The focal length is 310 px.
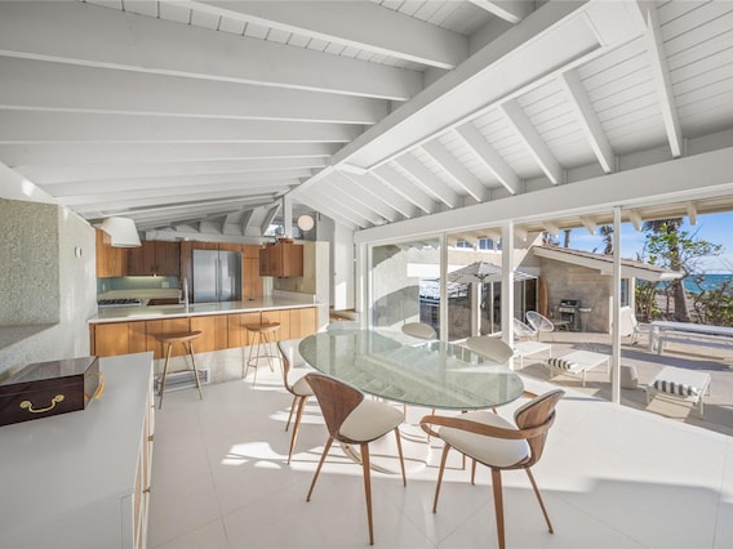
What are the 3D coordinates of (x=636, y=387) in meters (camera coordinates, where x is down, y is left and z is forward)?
(1.16, -2.78, 3.17)

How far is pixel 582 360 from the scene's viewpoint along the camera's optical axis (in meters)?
3.56

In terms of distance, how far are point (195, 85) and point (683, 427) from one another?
15.8 feet

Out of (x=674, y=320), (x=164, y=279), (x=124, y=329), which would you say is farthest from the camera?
(x=164, y=279)

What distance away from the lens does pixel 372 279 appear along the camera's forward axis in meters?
6.83

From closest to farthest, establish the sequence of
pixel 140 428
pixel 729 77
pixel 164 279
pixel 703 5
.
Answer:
pixel 140 428 → pixel 703 5 → pixel 729 77 → pixel 164 279

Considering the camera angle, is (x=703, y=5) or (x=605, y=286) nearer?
(x=703, y=5)

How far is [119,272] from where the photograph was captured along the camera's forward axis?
5.76 meters

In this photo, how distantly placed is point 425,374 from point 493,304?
2619 mm

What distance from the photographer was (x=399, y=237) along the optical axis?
5784 mm

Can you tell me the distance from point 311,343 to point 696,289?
361cm

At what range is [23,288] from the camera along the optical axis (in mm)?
2045

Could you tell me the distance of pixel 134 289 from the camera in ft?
22.6

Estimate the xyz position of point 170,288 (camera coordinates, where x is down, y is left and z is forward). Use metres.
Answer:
(0.30, 4.33, 7.10)

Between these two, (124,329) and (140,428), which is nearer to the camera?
(140,428)

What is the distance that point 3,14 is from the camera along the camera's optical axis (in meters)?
1.38

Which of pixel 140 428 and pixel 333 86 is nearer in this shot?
pixel 140 428

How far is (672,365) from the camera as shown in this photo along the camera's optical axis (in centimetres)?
300

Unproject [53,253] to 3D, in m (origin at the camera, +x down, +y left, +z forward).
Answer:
(-0.14, 2.07, 2.13)

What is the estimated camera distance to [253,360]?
4.56m

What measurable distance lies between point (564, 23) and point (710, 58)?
1349 mm

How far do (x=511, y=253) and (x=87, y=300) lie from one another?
4.80 metres

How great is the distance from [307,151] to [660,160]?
3356 millimetres
